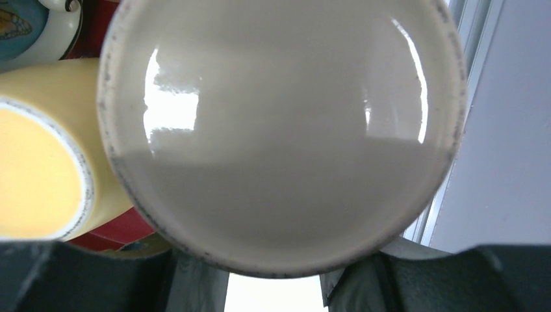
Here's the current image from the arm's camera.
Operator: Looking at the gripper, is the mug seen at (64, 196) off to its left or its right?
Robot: From what I can see, left.
